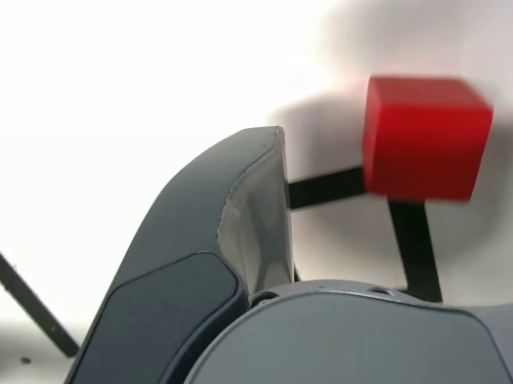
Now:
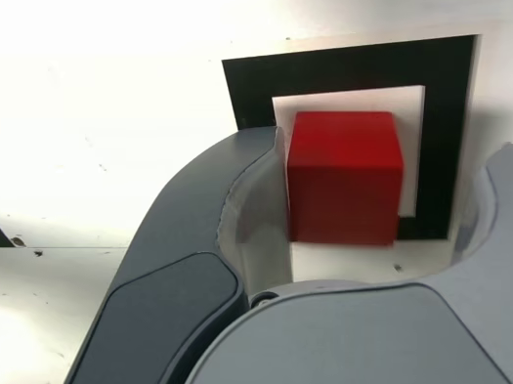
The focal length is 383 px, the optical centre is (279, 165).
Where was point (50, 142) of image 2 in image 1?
[112, 269]
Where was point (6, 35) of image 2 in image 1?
[78, 200]
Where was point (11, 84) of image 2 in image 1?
[82, 232]
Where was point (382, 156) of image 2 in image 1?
moved
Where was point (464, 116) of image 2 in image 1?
[422, 208]
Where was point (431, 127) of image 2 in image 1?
[399, 219]
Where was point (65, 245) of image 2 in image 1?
hidden
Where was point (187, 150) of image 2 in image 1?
hidden
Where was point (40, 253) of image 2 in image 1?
hidden
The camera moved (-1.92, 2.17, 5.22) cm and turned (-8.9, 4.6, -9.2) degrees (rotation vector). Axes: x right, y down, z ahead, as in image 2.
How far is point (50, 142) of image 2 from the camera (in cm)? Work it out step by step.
Same point in image 1: (112, 269)
Lens distortion: small
With the camera's turn undone = (112, 269) rotated by (8.9, -4.6, 9.2) degrees = (69, 180)
Disparity in y = 180 − 142 = 38 px
Pixels from centre = 180 − 165 = 15 px
Depth = (focal length × move down − pixels from centre × move ahead) / disparity = (383 × 2.17 − 15 × 5.22) / 38 = (831.11 − 78.3) / 38 = 752.81 / 38 = 19.8 cm
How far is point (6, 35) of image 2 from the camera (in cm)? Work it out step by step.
Same point in image 1: (78, 200)
Lens distortion: small
With the camera's turn undone = (78, 200) rotated by (8.9, -4.6, 9.2) degrees = (38, 104)
Disparity in y = 104 − 35 = 69 px
Pixels from centre = 104 − 165 = -61 px
Depth = (focal length × move down − pixels from centre × move ahead) / disparity = (383 × 2.17 − (-61) × 5.22) / 69 = (831.11 − (-318.42)) / 69 = 1149.53 / 69 = 16.7 cm
